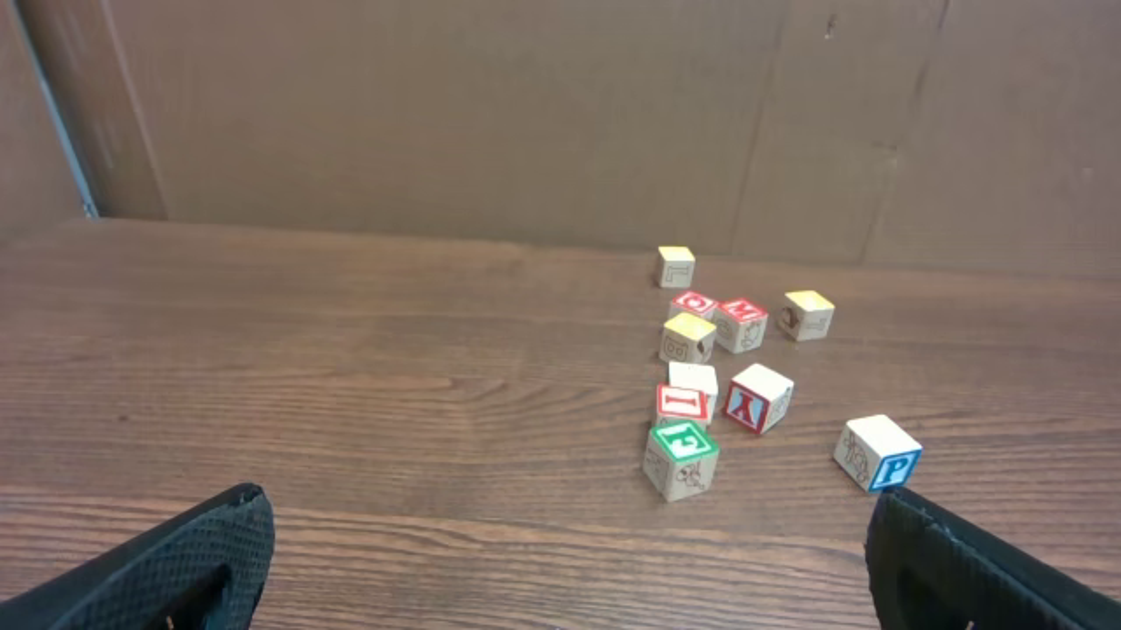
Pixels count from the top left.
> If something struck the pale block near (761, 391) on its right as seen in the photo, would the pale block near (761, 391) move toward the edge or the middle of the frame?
The middle.
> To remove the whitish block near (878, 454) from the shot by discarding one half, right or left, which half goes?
Right.
